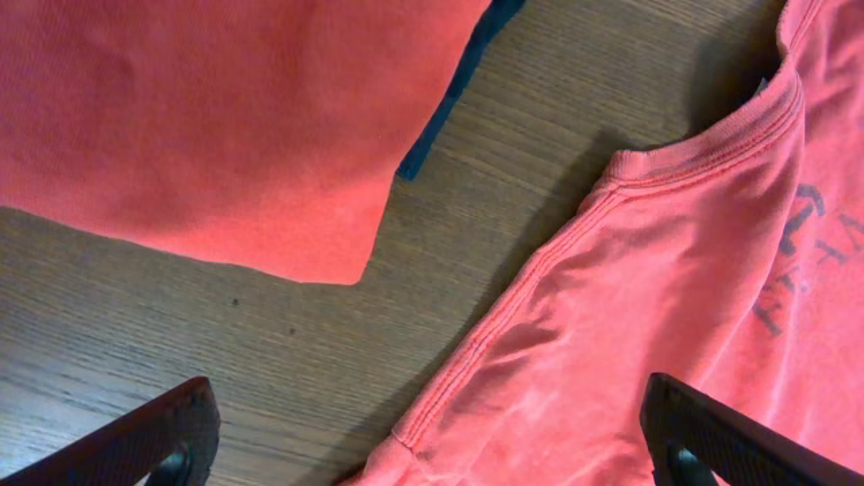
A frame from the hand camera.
Query: What's the horizontal offset of the T-shirt seen at (694,282) from the tool tip in this view?
[a] left 5 inches
[b] right 5 inches
Result: [b] right 5 inches
Query: Check whether the red fabric seen at (213,120) lies right of the TCP.
[a] Yes
[b] No
Result: [b] No
Query: Tool tip moves 9 inches along its heading. Still short of the T-shirt seen at (694,282) afterwards?
[a] No
[b] Yes
Result: [a] No
Query: Up or down in my own frame, to aim at the red fabric seen at (213,120)?
[a] down
[b] up
Result: [b] up
Query: How far past the fingertips, in the pointing direction, is the red fabric seen at (213,120)?
[a] 14 inches
[b] 4 inches
[c] 2 inches
[d] 8 inches
Result: [c] 2 inches
